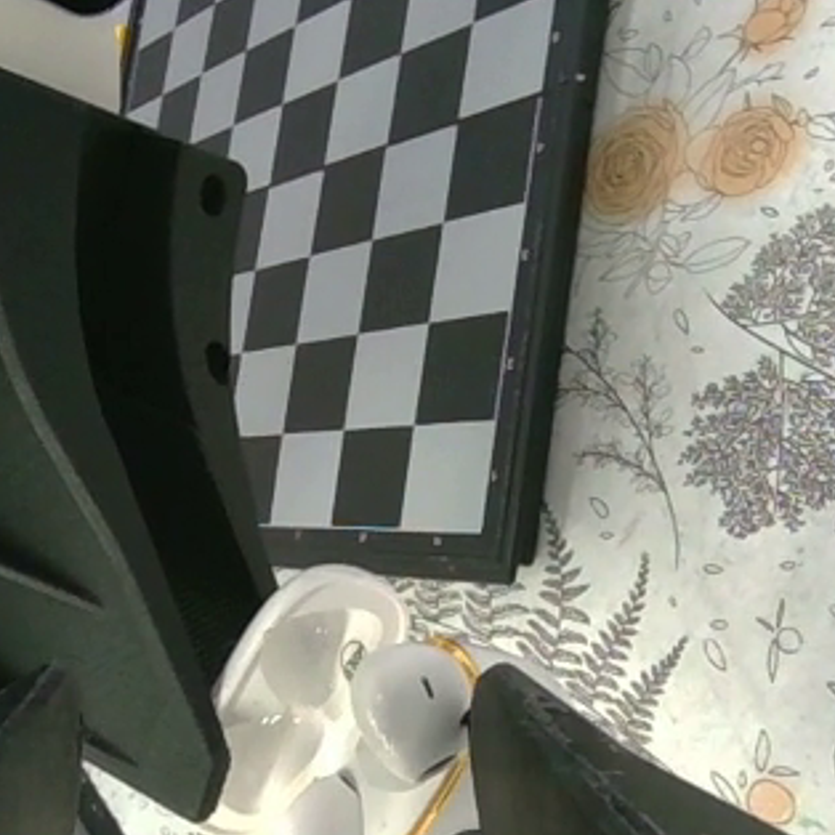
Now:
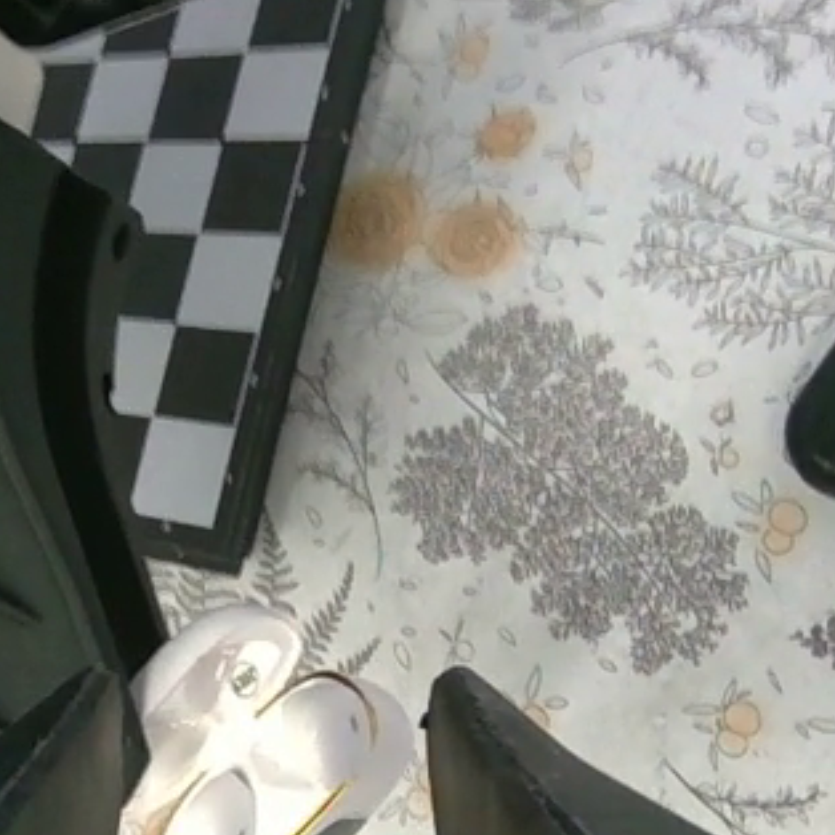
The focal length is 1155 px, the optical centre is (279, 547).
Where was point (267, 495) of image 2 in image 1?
[546, 492]
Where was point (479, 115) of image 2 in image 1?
[740, 7]
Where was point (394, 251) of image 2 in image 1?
[659, 188]
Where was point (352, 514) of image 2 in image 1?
[641, 497]
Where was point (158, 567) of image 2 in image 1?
[432, 586]
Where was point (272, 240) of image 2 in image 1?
[517, 208]
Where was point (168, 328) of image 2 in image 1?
[422, 328]
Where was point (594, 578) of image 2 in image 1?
out of view
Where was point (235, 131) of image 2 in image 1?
[469, 109]
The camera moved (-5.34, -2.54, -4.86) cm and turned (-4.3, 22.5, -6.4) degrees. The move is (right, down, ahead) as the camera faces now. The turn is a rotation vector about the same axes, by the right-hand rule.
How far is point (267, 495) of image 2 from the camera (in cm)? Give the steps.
Match in image 1: (546, 492)
Lens distortion: small
With the camera's turn undone = (546, 492) rotated by (4.3, -22.5, 6.4) degrees = (96, 409)
Parallax in x = 96 − 267 = -171 px
Pixels from centre = 96 − 279 = -183 px
Depth = (focal length × move right − pixels from centre × move ahead) ÷ parallax = (1155 × (-5.34) − (-183) × (-4.86)) ÷ (-171) = (-6167.7 − 889.38) ÷ (-171) = -7057.08 ÷ (-171) = 41.3 cm
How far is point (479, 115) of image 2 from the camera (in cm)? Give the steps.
Match in image 1: (740, 7)
Lens distortion: small
With the camera's turn undone = (740, 7) rotated by (4.3, -22.5, 6.4) degrees = (330, -25)
Parallax in x = 330 − 479 = -149 px
Pixels from centre = 330 − 279 = 51 px
Depth = (focal length × move right − pixels from centre × move ahead) ÷ parallax = (1155 × (-5.34) − 51 × (-4.86)) ÷ (-149) = (-6167.7 − (-247.86)) ÷ (-149) = -5919.84 ÷ (-149) = 39.7 cm
